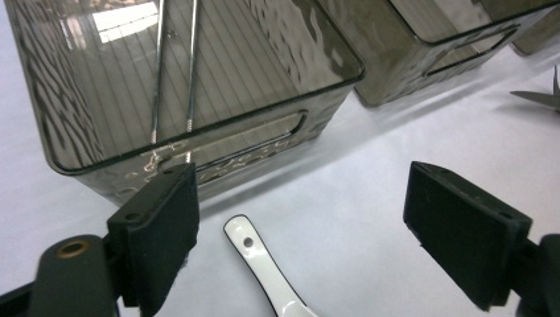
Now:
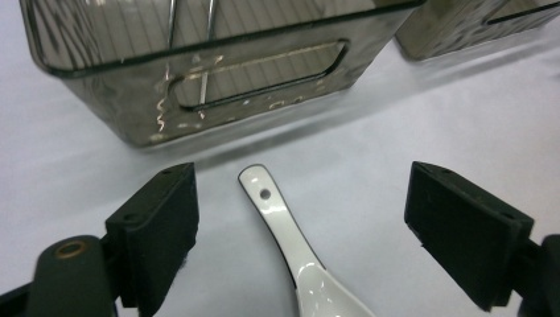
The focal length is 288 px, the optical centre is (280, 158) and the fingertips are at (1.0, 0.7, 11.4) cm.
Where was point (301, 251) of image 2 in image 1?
[283, 291]
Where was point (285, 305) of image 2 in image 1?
out of view
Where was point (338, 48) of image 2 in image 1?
[298, 117]
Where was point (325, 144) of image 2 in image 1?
[299, 190]
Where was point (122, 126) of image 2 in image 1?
[120, 197]
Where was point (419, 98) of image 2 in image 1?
[379, 140]
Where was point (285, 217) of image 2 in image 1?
[267, 260]
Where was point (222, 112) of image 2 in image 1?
[207, 172]
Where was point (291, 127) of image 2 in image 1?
[268, 177]
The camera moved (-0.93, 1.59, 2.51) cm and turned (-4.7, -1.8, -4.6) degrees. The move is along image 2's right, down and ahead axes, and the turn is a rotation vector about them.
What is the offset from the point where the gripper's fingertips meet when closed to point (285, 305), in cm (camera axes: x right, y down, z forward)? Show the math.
Match in image 1: out of view, so can't triangulate
Depth ≈ 15.1 cm
Right of the camera = (x - centre x) * depth / focal length = (285 - 280) * 15.1 / 288 = 0.3 cm
Down from the camera = (y - centre y) * depth / focal length = (305 - 158) * 15.1 / 288 = 7.7 cm
Offset = (right, down, depth) - fingertips = (0.3, 7.7, 15.1) - (1.0, 0.7, 11.4) = (-0.7, 7.0, 3.7) cm
Is that point where the fingertips would close? no
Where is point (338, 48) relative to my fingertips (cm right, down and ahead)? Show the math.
Match in image 1: (298, 117)
Lens distortion: small
Corrected for the turn = (298, 117) rotated by (4.7, 1.8, 4.6) degrees = (312, 94)
Parallax in y = 94 - 48 = 46 px
Pixels from centre = 94 - 158 = -64 px
Depth = (focal length * move down - pixels from centre * move ahead) / parallax = (288 * 1.59 - (-64) * 2.51) / 46 = (457.92 - (-160.64)) / 46 = 618.56 / 46 = 13.4 cm
Right of the camera = (x - centre x) * depth / focal length = (338 - 280) * 13.4 / 288 = 2.7 cm
Down from the camera = (y - centre y) * depth / focal length = (48 - 158) * 13.4 / 288 = -5.1 cm
Offset = (right, down, depth) - fingertips = (2.7, -5.1, 13.4) - (1.0, 0.7, 11.4) = (1.7, -5.8, 2.0) cm
Is that point where the fingertips would close? no
